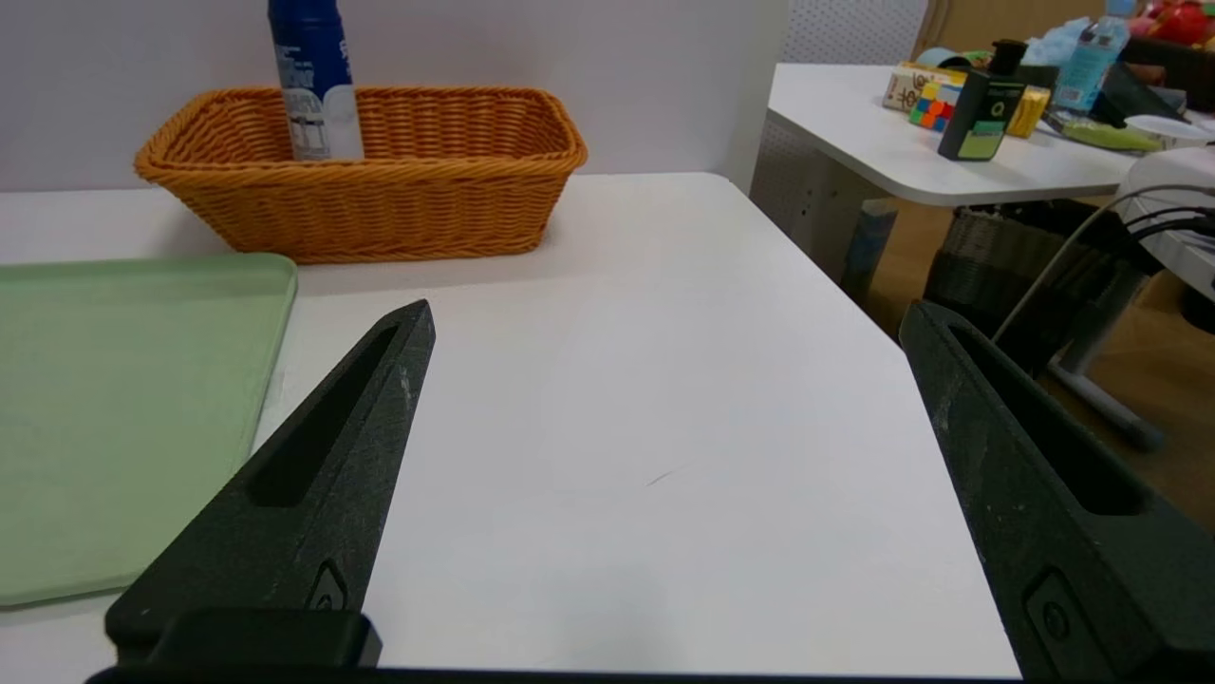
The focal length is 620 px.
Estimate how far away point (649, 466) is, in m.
0.320
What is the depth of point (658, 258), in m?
0.499
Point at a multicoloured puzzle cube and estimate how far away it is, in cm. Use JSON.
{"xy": [938, 98], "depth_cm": 84.1}
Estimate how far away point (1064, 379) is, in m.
1.580
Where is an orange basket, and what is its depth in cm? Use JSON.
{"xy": [449, 193], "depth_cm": 42.7}
